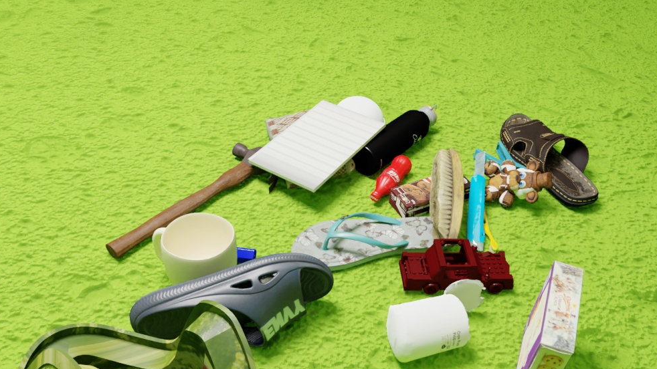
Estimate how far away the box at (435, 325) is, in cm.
84.3
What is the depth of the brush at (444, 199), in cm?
100.3
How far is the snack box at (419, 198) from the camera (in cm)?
106.6
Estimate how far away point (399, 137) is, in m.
1.13
